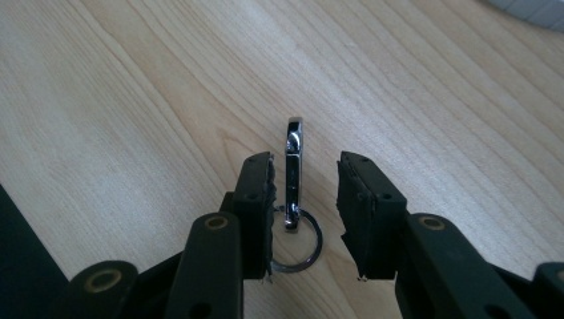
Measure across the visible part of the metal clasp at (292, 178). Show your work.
True size ≈ 4.9 cm
Edges: (290, 230), (295, 117)
Size in pixels = √((295 − 290)² + (230 − 117)²) = 113 px
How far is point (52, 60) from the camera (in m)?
0.15
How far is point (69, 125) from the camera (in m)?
0.14
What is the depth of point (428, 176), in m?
0.13
